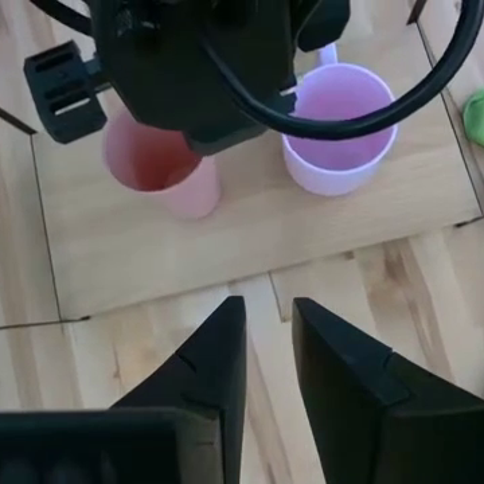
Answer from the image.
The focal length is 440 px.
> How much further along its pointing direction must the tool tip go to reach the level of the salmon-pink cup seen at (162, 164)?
About 26.7 cm.
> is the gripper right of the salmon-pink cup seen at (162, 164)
Yes.
